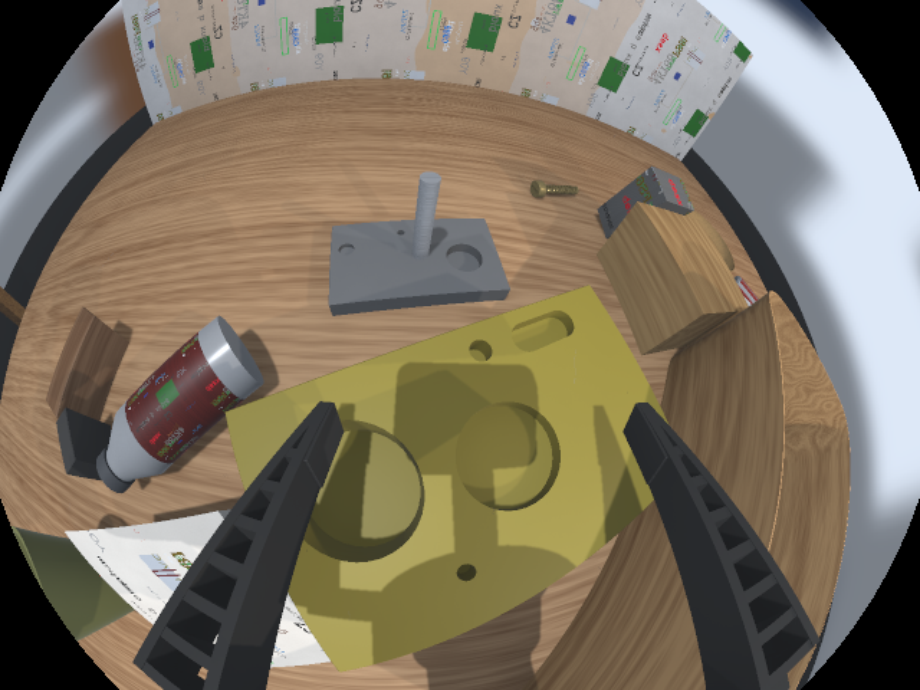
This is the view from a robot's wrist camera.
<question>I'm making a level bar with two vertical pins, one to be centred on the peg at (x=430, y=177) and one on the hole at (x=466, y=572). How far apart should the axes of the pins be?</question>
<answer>7 inches</answer>
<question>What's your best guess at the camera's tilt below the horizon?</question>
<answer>63°</answer>
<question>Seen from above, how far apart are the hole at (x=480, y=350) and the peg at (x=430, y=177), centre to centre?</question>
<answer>4 inches</answer>
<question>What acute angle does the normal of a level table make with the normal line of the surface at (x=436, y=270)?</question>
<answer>0°</answer>
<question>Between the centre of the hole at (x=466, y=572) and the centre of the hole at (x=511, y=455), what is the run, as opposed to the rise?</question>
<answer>2 inches</answer>
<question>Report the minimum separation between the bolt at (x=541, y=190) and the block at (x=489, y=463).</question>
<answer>6 inches</answer>
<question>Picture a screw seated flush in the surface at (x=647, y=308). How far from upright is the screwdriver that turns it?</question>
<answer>90°</answer>
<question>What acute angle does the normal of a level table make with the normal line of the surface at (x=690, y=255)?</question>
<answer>0°</answer>
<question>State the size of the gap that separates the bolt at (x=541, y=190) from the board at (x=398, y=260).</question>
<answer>3 inches</answer>
